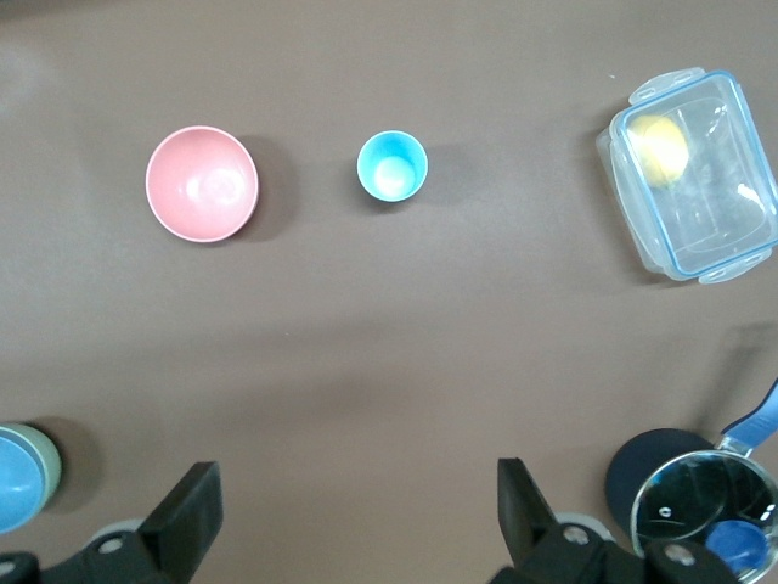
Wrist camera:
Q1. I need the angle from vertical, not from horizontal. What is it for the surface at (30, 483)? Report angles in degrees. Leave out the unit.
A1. 87

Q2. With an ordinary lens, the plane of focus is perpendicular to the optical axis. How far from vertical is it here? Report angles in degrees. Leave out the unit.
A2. 84

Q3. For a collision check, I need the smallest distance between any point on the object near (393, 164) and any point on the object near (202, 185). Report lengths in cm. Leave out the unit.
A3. 12.6

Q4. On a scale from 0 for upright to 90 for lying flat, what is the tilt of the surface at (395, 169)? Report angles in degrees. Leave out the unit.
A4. 85

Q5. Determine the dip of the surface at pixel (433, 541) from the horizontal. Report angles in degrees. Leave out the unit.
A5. 0

